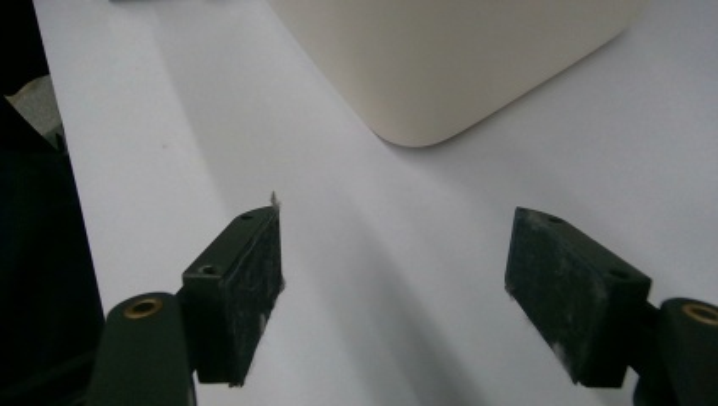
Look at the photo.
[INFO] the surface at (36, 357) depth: 257 millimeters
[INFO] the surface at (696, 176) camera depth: 163 millimeters
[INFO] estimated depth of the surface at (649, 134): 175 millimeters
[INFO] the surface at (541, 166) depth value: 180 millimeters
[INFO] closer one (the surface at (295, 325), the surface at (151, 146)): the surface at (295, 325)
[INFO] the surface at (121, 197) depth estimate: 229 millimeters
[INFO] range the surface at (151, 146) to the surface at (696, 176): 301 millimeters
